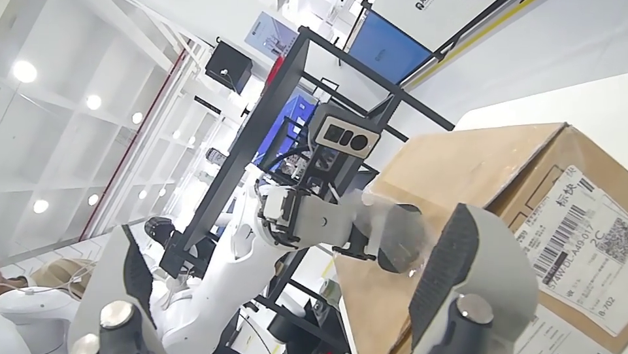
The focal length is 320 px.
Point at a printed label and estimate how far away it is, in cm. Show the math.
Pixel: (590, 254)
Endpoints: (554, 296), (626, 212)
Apparent size = √((626 - 554)² + (296 - 212)²) = 111 px
Physical size ≈ 7.9 cm
Distance from the camera = focal length × physical size / apparent size = 320 × 7.9 / 111 = 22.8 cm
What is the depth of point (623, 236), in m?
0.22
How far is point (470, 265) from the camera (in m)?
0.08
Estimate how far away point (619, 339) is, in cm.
22.8
